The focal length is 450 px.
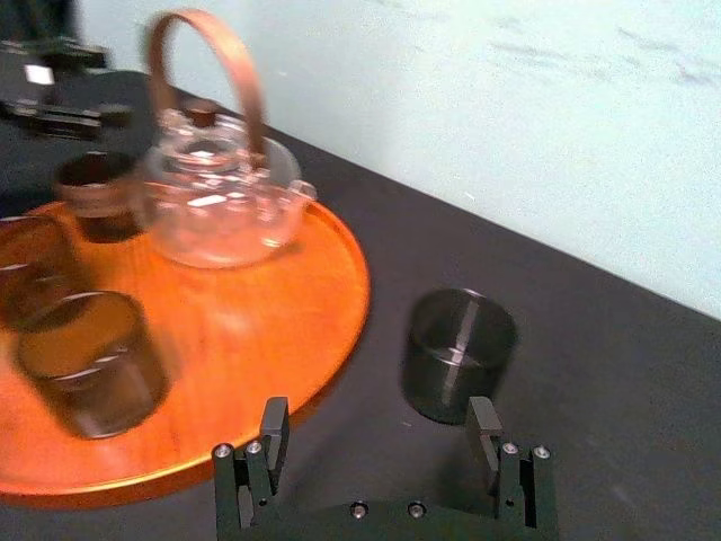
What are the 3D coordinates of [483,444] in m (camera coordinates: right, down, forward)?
(0.043, 0.060, 0.158)

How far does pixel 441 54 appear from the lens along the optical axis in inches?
16.32

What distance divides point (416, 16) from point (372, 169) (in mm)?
176

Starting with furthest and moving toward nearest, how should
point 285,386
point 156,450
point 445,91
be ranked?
point 445,91 > point 285,386 > point 156,450

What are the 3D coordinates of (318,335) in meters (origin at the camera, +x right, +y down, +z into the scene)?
(-0.033, 0.042, 0.325)

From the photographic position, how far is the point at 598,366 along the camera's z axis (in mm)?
315

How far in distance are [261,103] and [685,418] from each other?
352 mm

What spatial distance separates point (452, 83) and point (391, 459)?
33.9 cm

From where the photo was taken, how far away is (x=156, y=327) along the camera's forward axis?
0.325 metres

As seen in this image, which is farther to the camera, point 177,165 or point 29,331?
point 177,165

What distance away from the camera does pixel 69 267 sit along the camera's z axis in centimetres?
31.5

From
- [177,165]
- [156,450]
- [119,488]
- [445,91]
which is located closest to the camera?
[119,488]

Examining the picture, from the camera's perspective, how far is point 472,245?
0.420 metres

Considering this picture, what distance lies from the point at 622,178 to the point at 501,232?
0.114m

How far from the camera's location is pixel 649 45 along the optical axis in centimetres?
31.1

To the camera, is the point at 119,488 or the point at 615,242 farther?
the point at 615,242

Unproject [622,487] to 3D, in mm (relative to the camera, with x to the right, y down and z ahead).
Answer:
(148, 120, 250)

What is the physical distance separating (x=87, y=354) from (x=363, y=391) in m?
0.180

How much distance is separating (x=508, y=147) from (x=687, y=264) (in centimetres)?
17.9

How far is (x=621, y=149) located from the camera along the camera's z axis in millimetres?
352

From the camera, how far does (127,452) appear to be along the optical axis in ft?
0.823

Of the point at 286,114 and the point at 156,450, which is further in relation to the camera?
the point at 286,114

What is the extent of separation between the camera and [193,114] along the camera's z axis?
1.118ft
